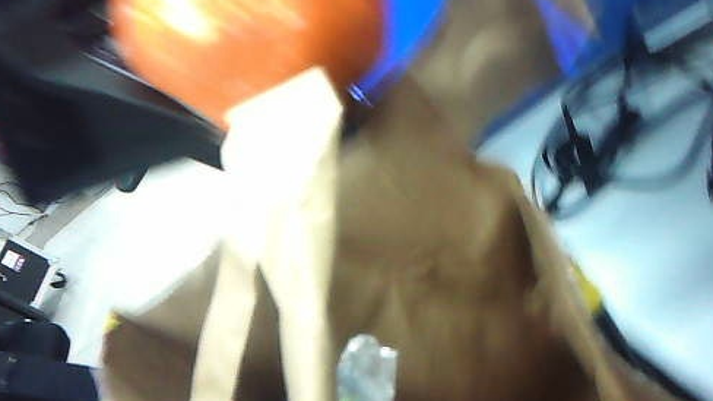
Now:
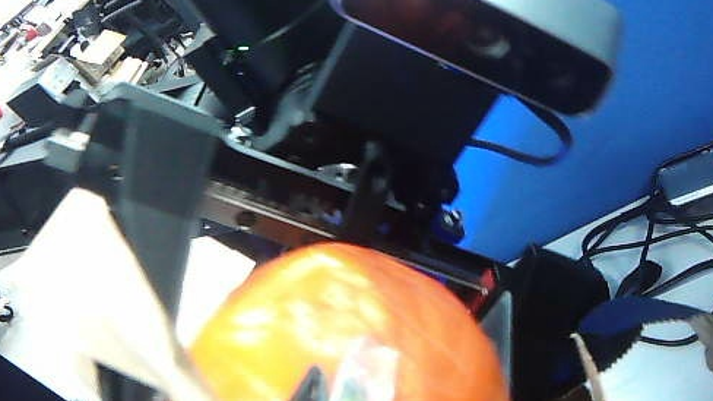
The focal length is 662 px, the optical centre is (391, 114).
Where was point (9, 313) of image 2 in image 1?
[62, 279]
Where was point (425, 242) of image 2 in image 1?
hidden
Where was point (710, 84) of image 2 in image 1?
out of view
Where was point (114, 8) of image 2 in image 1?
out of view
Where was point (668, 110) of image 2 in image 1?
out of view
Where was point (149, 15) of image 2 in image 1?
out of view
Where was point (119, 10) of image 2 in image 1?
out of view
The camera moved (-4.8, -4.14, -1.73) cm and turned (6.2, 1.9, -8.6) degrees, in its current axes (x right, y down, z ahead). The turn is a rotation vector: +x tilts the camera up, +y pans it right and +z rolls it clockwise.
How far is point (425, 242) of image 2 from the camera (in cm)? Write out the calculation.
Match in image 1: hidden, so can't triangulate
Depth ≈ 21.6 cm
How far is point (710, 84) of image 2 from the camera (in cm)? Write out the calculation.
Match in image 1: out of view, so can't triangulate
Depth ≈ 56.5 cm
